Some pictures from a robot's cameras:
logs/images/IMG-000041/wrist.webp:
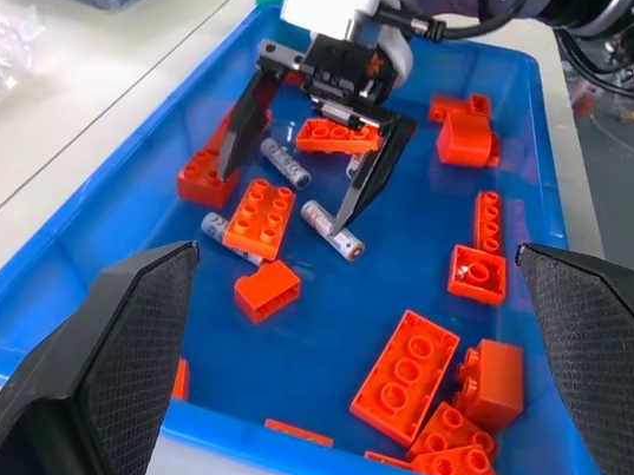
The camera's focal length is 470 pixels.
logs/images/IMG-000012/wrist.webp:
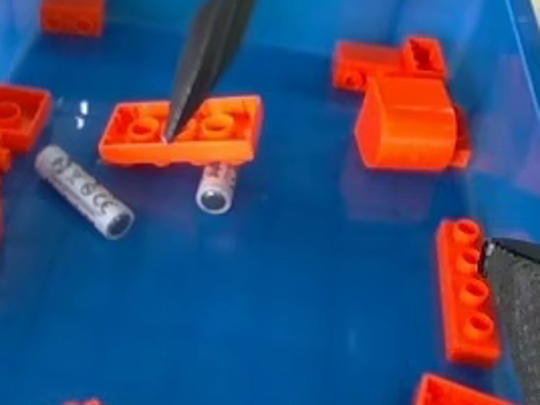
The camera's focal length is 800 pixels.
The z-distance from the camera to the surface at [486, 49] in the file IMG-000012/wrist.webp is 35.5 centimetres.
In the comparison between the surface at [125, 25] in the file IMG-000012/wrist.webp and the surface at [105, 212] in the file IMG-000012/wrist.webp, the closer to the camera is the surface at [105, 212] in the file IMG-000012/wrist.webp.
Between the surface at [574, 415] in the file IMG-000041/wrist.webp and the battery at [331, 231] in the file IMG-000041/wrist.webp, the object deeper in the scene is the battery at [331, 231] in the file IMG-000041/wrist.webp.
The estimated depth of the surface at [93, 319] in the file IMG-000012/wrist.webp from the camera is 26.3 centimetres.
